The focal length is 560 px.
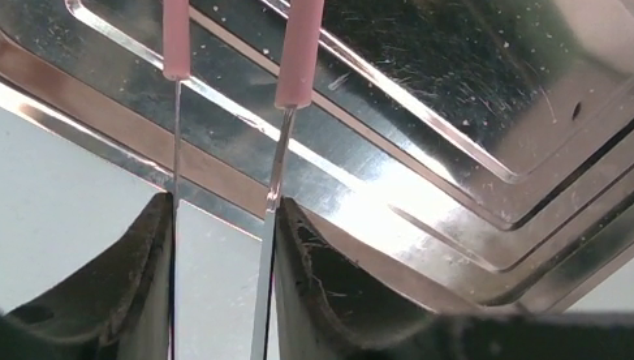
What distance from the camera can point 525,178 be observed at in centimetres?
29.3

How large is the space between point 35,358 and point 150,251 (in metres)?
0.057

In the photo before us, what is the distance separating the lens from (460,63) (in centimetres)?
24.5

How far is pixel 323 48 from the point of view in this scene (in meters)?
0.224

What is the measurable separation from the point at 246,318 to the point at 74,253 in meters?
0.099

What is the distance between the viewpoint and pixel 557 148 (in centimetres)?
28.7

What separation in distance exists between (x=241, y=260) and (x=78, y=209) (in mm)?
83

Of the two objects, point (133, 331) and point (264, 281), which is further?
point (264, 281)

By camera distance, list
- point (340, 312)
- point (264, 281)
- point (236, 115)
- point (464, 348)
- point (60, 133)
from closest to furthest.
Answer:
point (464, 348), point (340, 312), point (60, 133), point (236, 115), point (264, 281)

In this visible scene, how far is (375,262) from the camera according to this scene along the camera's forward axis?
11.79 inches

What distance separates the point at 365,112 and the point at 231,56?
65 millimetres

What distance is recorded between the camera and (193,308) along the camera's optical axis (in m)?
0.287

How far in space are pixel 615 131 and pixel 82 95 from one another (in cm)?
24.8

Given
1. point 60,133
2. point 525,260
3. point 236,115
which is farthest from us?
point 525,260

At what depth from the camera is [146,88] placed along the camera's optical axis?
0.212 metres

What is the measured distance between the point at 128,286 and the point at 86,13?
5.60 inches

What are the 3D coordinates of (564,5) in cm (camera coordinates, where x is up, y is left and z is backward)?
(7.2, -10.1, -24.2)

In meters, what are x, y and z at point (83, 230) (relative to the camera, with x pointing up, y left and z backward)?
(-0.023, 0.105, -0.242)

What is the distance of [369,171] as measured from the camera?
0.868 feet

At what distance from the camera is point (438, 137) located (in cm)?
26.4

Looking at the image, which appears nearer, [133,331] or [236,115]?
[133,331]

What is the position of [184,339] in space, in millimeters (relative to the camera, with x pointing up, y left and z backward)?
(-85, 72, -299)

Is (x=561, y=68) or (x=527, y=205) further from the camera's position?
(x=527, y=205)
